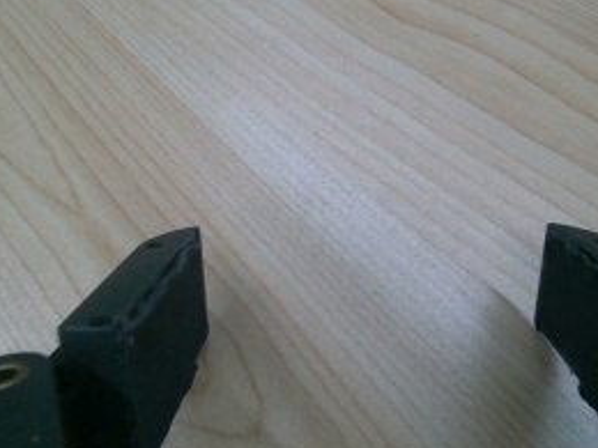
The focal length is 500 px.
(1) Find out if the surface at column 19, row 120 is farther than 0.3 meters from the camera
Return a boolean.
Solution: False
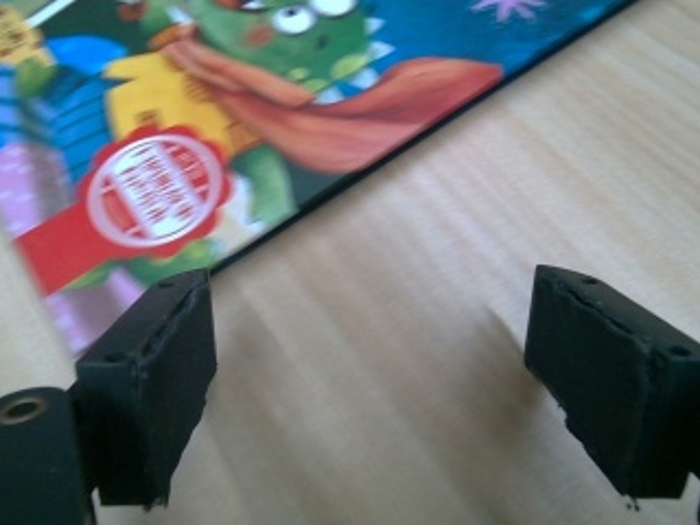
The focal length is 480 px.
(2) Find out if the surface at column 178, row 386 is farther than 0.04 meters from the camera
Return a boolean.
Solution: True
